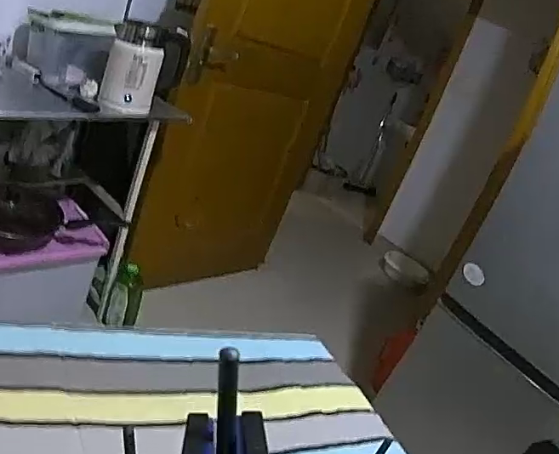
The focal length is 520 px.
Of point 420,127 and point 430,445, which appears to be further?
point 420,127

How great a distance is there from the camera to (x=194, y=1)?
162.9 cm

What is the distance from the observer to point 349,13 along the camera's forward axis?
6.249ft

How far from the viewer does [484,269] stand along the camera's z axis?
1211 millimetres

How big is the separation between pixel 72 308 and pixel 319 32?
1285 millimetres

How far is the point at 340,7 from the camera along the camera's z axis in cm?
184.5

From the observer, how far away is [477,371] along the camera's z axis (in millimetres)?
1219

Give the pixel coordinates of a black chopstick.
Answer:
(227, 389)

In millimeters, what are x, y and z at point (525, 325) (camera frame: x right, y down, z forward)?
(596, 217, 1146)

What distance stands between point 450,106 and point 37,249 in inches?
97.22

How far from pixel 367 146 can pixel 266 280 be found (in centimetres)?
218.4

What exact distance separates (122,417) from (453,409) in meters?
1.05

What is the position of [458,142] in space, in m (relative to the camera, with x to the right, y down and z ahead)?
(1.047, -0.510, 2.926)

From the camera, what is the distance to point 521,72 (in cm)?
261.5

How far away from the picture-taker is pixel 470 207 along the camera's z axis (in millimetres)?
2881

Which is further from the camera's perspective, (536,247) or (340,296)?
(340,296)

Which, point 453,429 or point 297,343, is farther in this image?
point 453,429

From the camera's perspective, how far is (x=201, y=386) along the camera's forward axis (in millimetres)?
542

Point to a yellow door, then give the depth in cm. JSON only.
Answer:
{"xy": [271, 49], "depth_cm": 170.8}
